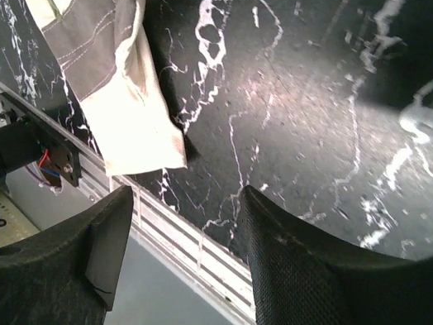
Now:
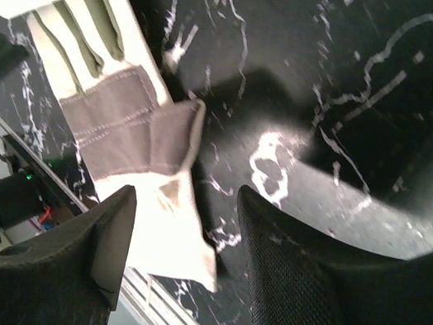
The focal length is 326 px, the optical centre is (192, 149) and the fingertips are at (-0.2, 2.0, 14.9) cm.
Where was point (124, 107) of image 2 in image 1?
[94, 14]
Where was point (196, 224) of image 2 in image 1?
[163, 108]
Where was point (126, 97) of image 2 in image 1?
[94, 4]
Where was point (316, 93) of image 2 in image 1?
out of view
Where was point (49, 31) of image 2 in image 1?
out of view
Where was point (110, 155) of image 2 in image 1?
[90, 72]
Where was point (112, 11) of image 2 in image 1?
out of view
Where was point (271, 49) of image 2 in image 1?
out of view
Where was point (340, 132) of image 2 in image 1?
out of view
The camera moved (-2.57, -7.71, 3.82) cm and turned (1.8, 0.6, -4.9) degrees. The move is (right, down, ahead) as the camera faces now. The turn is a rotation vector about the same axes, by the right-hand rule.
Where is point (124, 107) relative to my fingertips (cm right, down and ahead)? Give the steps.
Match in image 1: (94, 14)
Lens distortion: small
Corrected for the turn = (94, 14) rotated by (-1.8, -0.6, 4.9) degrees = (103, 18)
Parallax in y = 18 - 107 = -89 px
Pixels from centre = 18 - 149 = -131 px
Depth = (focal length * move down - pixels from centre * move ahead) / parallax = (326 * (-7.71) - (-131) * 3.82) / (-89) = (-2513.46 - (-500.42)) / (-89) = -2013.04 / (-89) = 22.6 cm
Right of the camera = (x - centre x) * depth / focal length = (124 - 192) * 22.6 / 326 = -4.7 cm
Down from the camera = (y - centre y) * depth / focal length = (107 - 149) * 22.6 / 326 = -2.9 cm
Offset = (right, down, depth) - fingertips = (-4.7, -2.9, 22.6) - (-0.2, 2.0, 14.9) = (-4.5, -4.9, 7.7) cm
Would closing now pinch that exact spot? no
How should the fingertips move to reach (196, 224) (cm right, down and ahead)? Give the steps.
Match in image 1: (163, 108)
Lens distortion: small
Corrected for the turn = (163, 108) rotated by (-1.8, -0.6, 4.9) degrees = (163, 116)
Parallax in y = 116 - 224 = -108 px
Pixels from centre = 116 - 149 = -33 px
Depth = (focal length * move down - pixels from centre * move ahead) / parallax = (326 * (-7.71) - (-33) * 3.82) / (-108) = (-2513.46 - (-126.06)) / (-108) = -2387.4 / (-108) = 22.1 cm
Right of the camera = (x - centre x) * depth / focal length = (196 - 192) * 22.1 / 326 = 0.3 cm
Down from the camera = (y - centre y) * depth / focal length = (224 - 149) * 22.1 / 326 = 5.1 cm
Offset = (right, down, depth) - fingertips = (0.3, 5.1, 22.1) - (-0.2, 2.0, 14.9) = (0.5, 3.1, 7.2) cm
Would closing now pinch that exact spot? no
